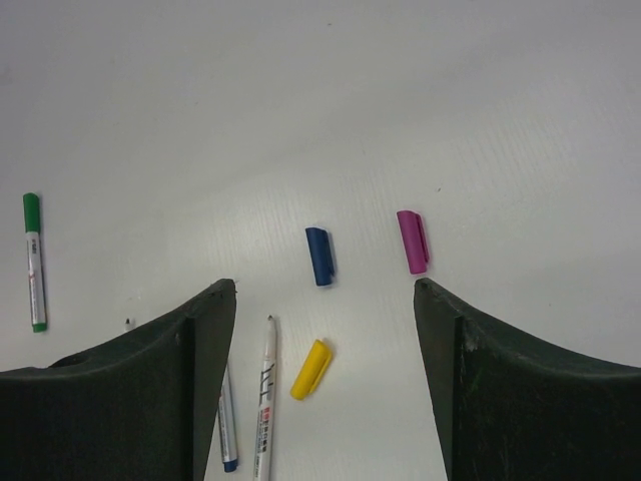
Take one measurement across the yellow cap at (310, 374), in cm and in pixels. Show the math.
True size ≈ 4.3 cm
Endpoints: (298, 399), (326, 343)
Size in pixels = √((326 - 298)² + (399 - 343)²) = 63 px
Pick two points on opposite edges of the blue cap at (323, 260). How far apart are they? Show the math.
True size ≈ 4.3 cm
Endpoints: (316, 226), (329, 286)
Size in pixels = √((329 - 316)² + (286 - 226)²) = 61 px
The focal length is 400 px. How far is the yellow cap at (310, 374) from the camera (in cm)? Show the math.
Depth = focal length × true size / size in pixels = 400 × 4.3 / 63 = 27.3 cm
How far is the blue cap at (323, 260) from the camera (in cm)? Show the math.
Depth = focal length × true size / size in pixels = 400 × 4.3 / 61 = 28.2 cm
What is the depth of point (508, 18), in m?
0.259
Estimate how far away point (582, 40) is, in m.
0.241
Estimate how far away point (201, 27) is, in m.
0.356
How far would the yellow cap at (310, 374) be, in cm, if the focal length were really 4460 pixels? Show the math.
Depth = focal length × true size / size in pixels = 4460 × 4.3 / 63 = 304.4 cm
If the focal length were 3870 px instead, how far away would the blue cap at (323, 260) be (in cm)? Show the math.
Depth = focal length × true size / size in pixels = 3870 × 4.3 / 61 = 272.8 cm
